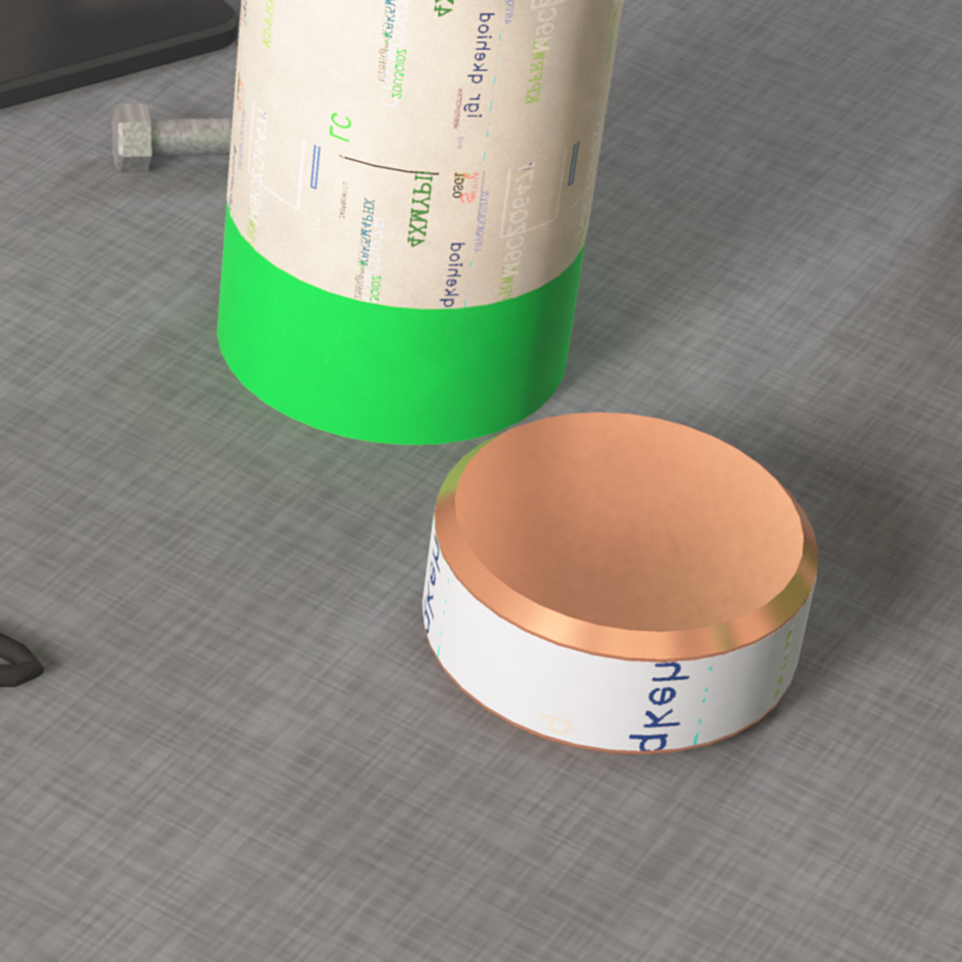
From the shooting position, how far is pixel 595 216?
34.86 inches

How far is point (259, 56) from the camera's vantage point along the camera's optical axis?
0.76m

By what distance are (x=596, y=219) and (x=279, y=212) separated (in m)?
0.14

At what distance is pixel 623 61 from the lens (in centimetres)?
95.3

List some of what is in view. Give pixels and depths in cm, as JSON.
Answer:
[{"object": "can", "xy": [619, 583], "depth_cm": 70.7}]

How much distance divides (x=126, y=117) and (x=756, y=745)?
0.26 metres

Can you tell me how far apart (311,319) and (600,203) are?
0.450 ft

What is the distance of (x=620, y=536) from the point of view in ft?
2.36

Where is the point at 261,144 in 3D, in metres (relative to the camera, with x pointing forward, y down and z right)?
(0.767, -0.078, -0.051)

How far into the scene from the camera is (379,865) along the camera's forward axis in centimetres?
68.1

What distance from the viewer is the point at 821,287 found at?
0.87 m

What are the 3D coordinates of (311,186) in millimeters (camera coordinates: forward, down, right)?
(759, -68, -39)

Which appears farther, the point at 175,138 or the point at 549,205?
the point at 175,138

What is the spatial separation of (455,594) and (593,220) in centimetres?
19.9

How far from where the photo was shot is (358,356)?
78.1cm

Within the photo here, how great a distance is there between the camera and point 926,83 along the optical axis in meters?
0.96

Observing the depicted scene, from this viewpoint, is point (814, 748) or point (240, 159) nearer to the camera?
point (814, 748)

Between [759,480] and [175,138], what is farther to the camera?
[175,138]
